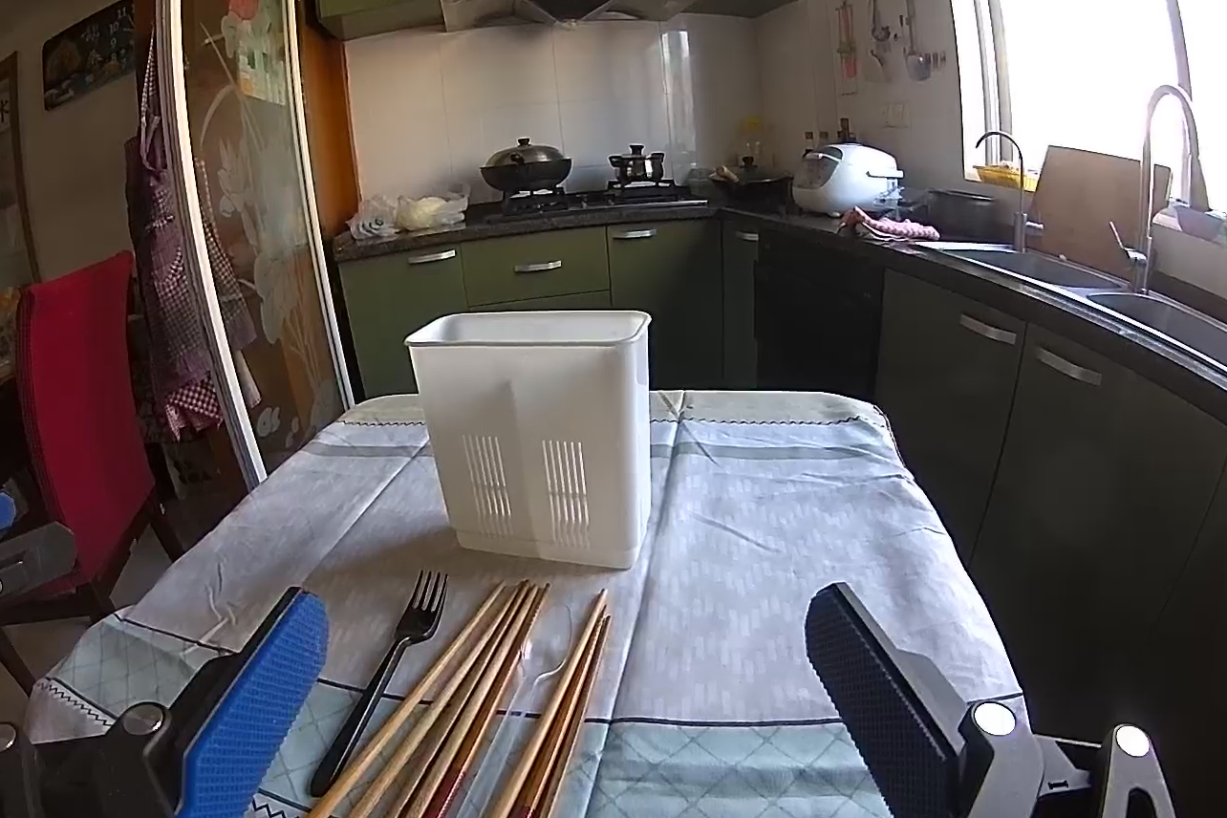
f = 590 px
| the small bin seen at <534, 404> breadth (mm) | 138 |
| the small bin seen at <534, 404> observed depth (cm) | 33.6 |
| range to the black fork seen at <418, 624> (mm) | 345 |
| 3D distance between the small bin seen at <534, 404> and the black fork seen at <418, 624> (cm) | 15.4 |
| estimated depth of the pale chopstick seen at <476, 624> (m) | 0.344 |
